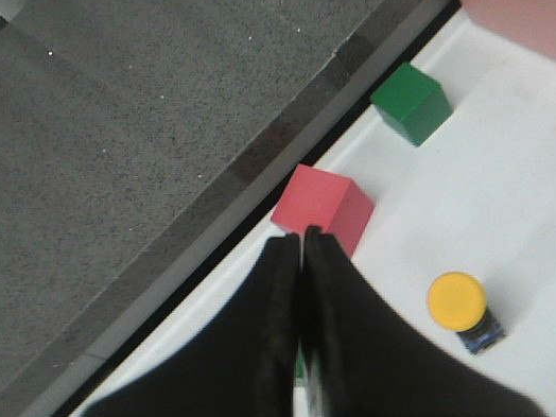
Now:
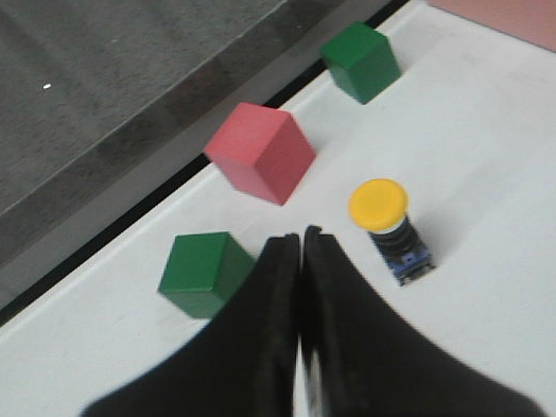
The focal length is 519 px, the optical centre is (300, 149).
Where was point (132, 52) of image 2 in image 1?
[182, 112]
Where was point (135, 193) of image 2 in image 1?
[206, 250]
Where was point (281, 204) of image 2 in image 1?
hidden
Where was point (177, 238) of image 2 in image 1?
hidden
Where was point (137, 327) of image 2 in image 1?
hidden
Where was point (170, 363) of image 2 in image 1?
on the gripper
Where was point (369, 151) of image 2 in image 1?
[431, 201]
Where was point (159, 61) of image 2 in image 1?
[212, 126]
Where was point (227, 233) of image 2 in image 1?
hidden
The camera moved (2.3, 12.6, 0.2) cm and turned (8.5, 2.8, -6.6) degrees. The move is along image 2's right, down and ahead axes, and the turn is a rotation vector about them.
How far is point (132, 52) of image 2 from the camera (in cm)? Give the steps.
In image 1: (182, 112)
Lens distortion: small
With the camera's turn undone = (182, 112) rotated by (-8.5, -2.8, 6.6) degrees = (156, 174)
Parallax in y = 174 - 52 = 122 px
Pixels from centre = 174 - 149 = 25 px
Depth = (focal length * move down - pixels from centre * move ahead) / parallax = (519 * 12.6 - 25 * 0.2) / 122 = (6539.4 - 5) / 122 = 6534.4 / 122 = 53.6 cm
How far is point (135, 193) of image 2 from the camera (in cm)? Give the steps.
In image 1: (206, 250)
Lens distortion: small
With the camera's turn undone = (206, 250) rotated by (-8.5, -2.8, 6.6) degrees = (159, 321)
Parallax in y = 321 - 193 = 128 px
Pixels from centre = 321 - 149 = 172 px
Depth = (focal length * move down - pixels from centre * move ahead) / parallax = (519 * 12.6 - 172 * 0.2) / 128 = (6539.4 - 34.4) / 128 = 6505 / 128 = 50.8 cm
